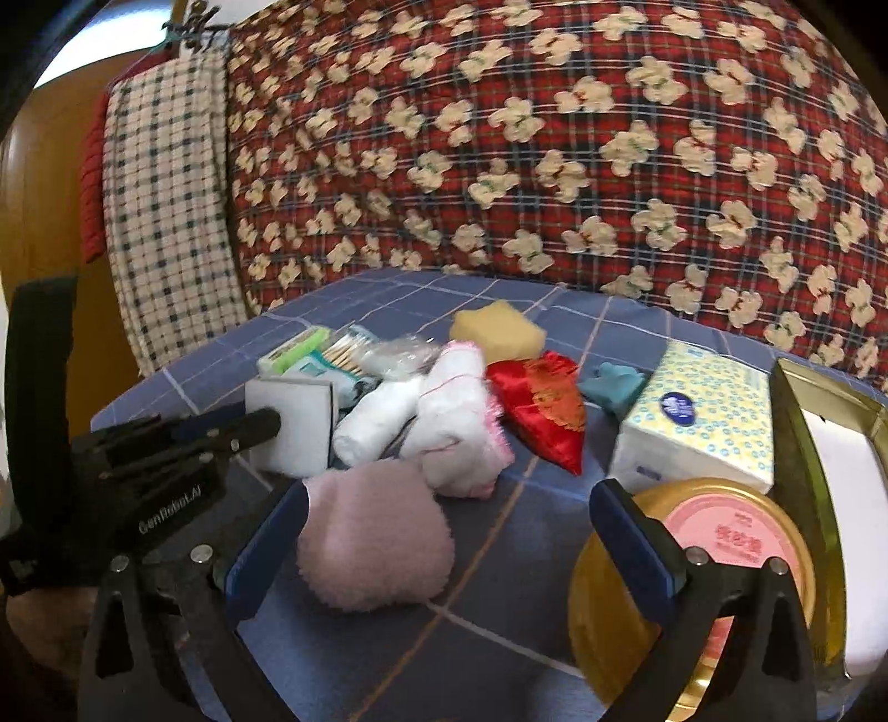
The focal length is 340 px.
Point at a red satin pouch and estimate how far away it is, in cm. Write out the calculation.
Position in the image: (538, 392)
Edge pixels: (529, 359), (552, 462)
Span in pixels = √((552 - 529)² + (462 - 359)²) = 106 px
Actual span ≈ 6.5 cm
Depth = focal length × actual span / span in pixels = 340 × 6.5 / 106 = 20.8 cm
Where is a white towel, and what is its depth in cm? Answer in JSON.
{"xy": [381, 415], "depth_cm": 21.1}
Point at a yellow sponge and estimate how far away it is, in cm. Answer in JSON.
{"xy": [504, 334], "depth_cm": 26.5}
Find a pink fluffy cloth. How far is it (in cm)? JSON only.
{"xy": [374, 545], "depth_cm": 12.4}
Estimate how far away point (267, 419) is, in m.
0.171
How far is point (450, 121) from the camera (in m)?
0.398
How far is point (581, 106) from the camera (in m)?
0.305
